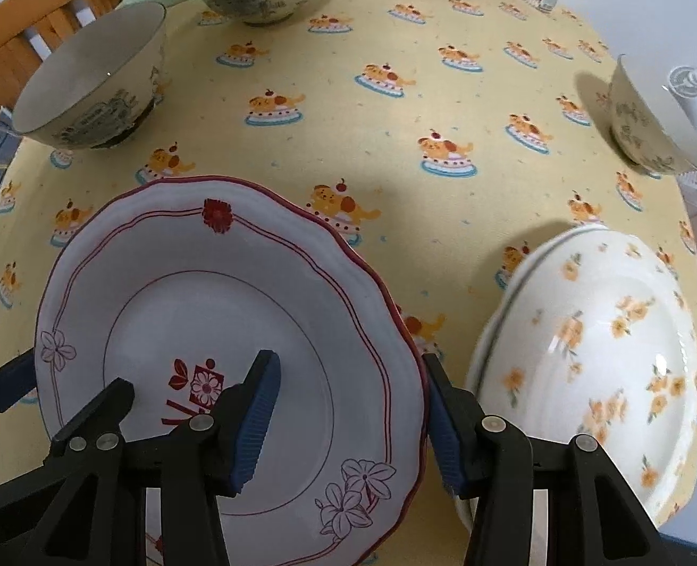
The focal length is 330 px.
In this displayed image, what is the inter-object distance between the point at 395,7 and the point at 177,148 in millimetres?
243

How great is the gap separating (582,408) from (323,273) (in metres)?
0.169

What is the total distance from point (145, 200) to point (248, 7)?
0.187m

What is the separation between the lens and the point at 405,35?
219mm

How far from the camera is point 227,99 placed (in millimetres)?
190

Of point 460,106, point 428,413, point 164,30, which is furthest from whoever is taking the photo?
point 460,106

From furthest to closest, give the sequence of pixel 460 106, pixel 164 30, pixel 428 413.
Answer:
pixel 460 106 → pixel 164 30 → pixel 428 413

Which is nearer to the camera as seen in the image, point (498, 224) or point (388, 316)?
point (388, 316)

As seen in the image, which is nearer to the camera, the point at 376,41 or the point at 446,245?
the point at 446,245

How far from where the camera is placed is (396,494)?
0.091 m

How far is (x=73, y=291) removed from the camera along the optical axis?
10.5 cm

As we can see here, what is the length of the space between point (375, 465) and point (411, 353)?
41mm

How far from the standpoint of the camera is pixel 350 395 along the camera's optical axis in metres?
0.108

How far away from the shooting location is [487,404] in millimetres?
114

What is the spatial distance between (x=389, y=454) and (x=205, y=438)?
0.191 ft

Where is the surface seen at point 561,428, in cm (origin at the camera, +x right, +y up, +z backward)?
(11.9, -8.2, -14.1)

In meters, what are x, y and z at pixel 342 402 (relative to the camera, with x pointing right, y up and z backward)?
(-0.002, -0.042, -0.111)

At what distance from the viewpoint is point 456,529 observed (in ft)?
0.442

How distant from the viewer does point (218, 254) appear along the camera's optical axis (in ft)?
0.375

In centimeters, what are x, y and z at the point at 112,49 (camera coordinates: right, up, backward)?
(-17.5, 17.2, -14.7)

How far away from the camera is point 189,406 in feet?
0.397

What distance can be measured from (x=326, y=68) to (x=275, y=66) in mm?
38
